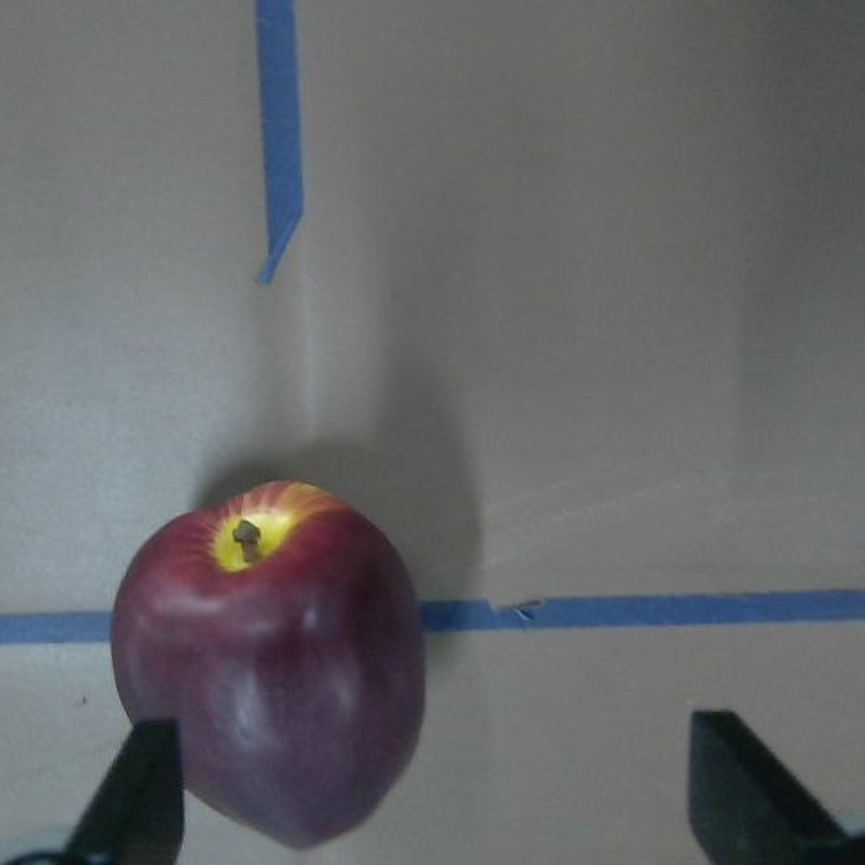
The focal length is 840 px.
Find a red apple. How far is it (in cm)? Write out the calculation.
Position in the image: (265, 617)
Edges: (171, 523), (390, 786)
Span in the image = sqrt((390 - 171)^2 + (786 - 523)^2) = 342 px
Real span: about 8.1 cm
Depth = focal length * real span / span in the image = 840 * 8.1 / 342 = 19.9 cm
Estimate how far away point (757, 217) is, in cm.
21.9
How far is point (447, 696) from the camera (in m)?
0.254
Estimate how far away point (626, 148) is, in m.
0.216
